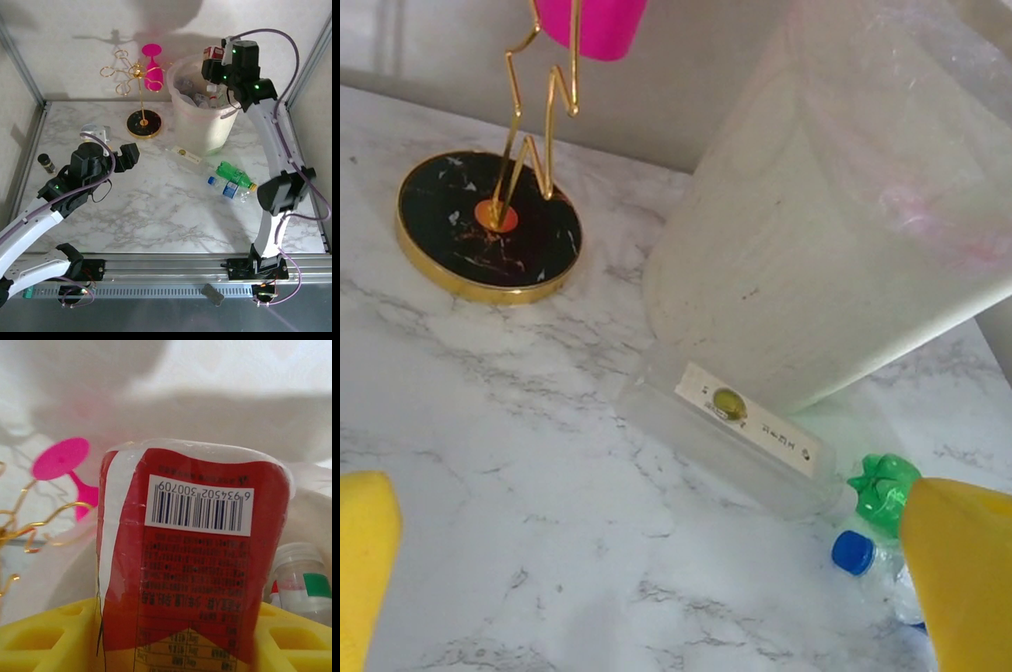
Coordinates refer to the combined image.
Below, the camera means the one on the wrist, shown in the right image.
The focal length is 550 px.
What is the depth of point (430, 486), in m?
0.346
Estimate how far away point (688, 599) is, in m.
0.377
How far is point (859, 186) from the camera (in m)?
0.290
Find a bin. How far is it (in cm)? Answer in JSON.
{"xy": [857, 239], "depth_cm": 30.9}
